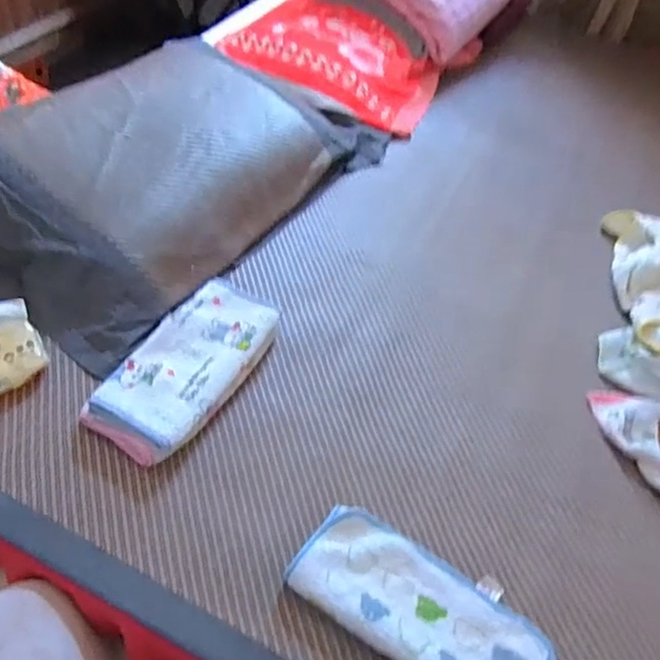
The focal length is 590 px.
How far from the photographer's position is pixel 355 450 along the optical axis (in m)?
0.71

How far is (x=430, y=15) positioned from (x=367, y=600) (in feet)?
3.90

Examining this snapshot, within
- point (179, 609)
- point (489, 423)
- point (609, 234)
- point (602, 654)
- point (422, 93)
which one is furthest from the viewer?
point (422, 93)

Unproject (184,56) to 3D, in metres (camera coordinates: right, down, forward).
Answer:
(-0.251, -0.459, 1.031)

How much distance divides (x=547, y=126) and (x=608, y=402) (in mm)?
740

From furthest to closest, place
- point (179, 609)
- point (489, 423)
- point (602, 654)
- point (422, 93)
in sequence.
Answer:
point (422, 93) → point (489, 423) → point (602, 654) → point (179, 609)

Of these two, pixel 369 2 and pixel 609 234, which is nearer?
pixel 609 234

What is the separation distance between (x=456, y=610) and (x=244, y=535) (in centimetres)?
22.4

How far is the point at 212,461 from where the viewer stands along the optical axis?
64.1cm

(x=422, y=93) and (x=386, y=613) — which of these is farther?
(x=422, y=93)

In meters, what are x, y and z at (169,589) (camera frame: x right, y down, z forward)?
(-0.157, 0.254, 0.536)

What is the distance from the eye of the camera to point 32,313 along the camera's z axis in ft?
2.30

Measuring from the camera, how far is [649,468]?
737 mm

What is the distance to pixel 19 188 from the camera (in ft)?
2.40

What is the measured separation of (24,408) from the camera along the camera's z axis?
638mm

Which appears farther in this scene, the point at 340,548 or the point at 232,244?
the point at 232,244

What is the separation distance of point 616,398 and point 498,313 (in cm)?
20.8

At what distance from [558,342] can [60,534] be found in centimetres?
71.7

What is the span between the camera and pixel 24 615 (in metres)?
0.49

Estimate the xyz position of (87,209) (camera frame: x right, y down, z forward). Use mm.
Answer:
(-310, -152, 741)

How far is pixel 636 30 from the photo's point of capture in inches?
67.64

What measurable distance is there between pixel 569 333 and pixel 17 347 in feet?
2.48

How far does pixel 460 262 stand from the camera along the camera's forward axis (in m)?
1.00
